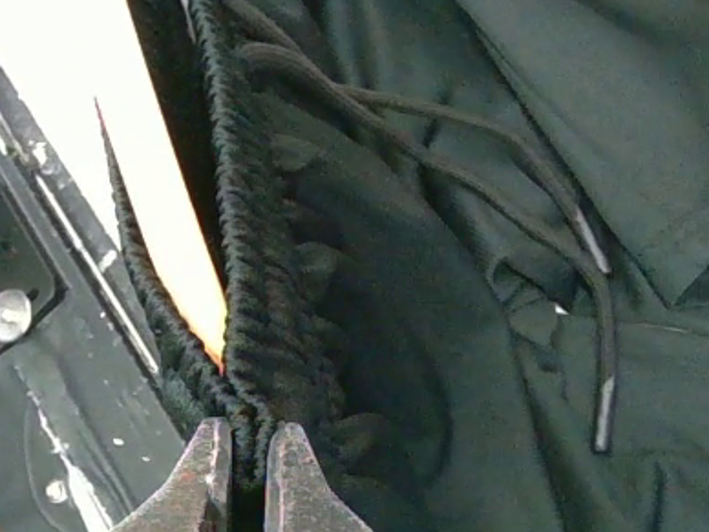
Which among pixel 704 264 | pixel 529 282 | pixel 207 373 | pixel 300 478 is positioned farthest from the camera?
pixel 529 282

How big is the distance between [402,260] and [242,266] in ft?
0.456

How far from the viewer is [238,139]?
0.180m

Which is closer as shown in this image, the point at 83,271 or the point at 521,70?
the point at 521,70

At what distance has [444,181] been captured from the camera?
0.327 m

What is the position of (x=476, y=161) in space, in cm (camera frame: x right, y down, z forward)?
(4.8, -4.1, 33.1)

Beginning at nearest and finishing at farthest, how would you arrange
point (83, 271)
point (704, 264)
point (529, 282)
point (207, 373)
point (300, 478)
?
point (300, 478), point (207, 373), point (704, 264), point (529, 282), point (83, 271)

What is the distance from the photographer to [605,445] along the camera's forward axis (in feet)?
0.943

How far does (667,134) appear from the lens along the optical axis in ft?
0.970

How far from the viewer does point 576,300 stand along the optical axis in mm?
312

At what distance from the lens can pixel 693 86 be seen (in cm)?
29.6

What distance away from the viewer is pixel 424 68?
344 mm

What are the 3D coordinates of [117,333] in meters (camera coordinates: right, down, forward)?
(-0.124, 0.035, 0.403)

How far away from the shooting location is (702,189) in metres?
0.287

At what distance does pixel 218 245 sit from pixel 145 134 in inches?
1.05

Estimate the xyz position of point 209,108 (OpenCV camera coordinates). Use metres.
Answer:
(-0.034, -0.036, 0.183)

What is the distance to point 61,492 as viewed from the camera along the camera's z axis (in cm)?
39.2

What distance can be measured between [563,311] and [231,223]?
185 mm

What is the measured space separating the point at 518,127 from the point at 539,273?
0.061 meters

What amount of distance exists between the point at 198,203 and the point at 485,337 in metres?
0.160

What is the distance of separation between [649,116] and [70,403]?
0.994ft

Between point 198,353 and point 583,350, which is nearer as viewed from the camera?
point 198,353

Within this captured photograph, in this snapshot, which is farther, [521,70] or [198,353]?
[521,70]
